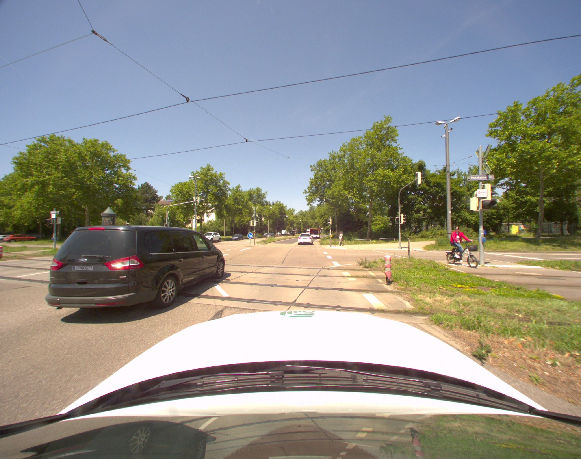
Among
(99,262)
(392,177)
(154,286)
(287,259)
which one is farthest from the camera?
(392,177)

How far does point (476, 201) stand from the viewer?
2854 cm

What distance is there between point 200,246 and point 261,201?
212 feet

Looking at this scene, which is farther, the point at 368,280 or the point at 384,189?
the point at 384,189

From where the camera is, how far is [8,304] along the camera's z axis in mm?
4686

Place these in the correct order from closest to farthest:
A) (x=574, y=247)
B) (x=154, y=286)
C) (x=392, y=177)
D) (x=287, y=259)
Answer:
(x=154, y=286) < (x=287, y=259) < (x=574, y=247) < (x=392, y=177)

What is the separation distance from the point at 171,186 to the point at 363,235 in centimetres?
3440

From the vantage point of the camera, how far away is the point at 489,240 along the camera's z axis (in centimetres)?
2154

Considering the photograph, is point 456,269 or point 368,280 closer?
point 368,280

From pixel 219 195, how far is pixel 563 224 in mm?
51830

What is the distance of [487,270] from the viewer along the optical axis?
8276mm

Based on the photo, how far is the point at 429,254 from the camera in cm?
1472

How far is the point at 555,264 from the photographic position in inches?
357

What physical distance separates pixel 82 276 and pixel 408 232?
32.3 metres

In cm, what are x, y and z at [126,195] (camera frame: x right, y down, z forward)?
(-2947, -564, 3819)

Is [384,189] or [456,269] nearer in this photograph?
[456,269]

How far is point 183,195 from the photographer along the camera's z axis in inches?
1470

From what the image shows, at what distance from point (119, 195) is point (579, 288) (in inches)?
1807

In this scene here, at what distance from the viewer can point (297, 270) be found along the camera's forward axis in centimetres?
858

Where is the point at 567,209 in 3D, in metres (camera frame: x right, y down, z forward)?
(32.73, -2.25, 26.03)

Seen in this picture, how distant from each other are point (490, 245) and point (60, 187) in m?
49.4

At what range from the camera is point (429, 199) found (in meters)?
35.1

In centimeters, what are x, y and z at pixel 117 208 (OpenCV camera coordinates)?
(-3009, -323, 3701)
